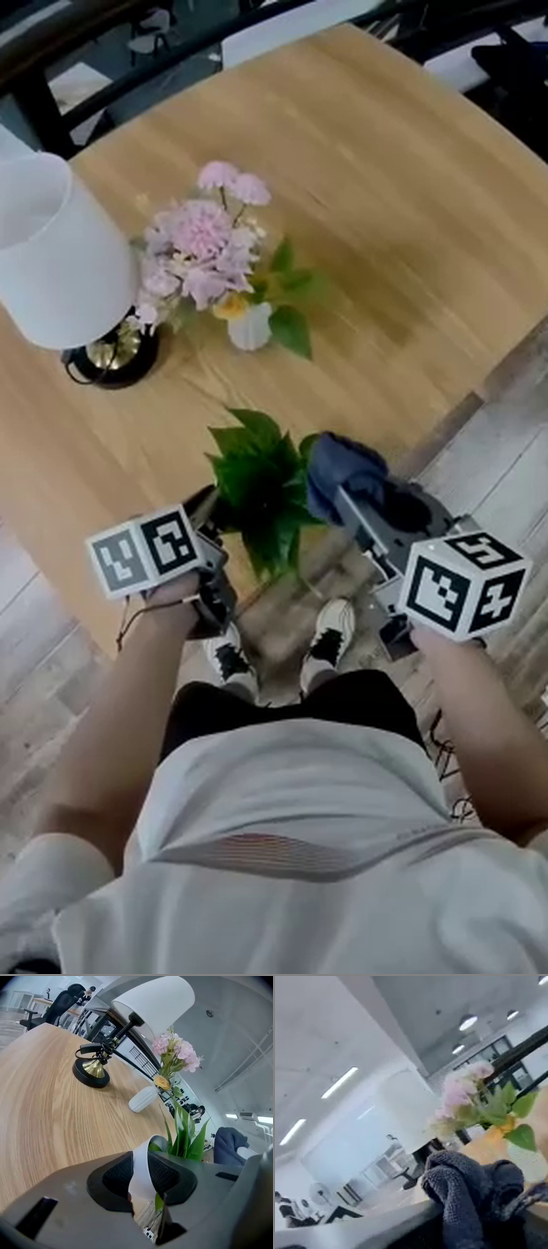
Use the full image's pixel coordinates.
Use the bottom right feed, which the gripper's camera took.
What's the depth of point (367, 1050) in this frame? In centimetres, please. Its depth is about 507.5 centimetres.
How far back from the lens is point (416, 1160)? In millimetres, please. It's 1837 millimetres away.
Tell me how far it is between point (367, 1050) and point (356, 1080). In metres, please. Straight line: 0.927 metres.
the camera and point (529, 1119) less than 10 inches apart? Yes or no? No.
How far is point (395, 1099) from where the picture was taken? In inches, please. 16.2 inches.
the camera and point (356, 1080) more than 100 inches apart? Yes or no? Yes.
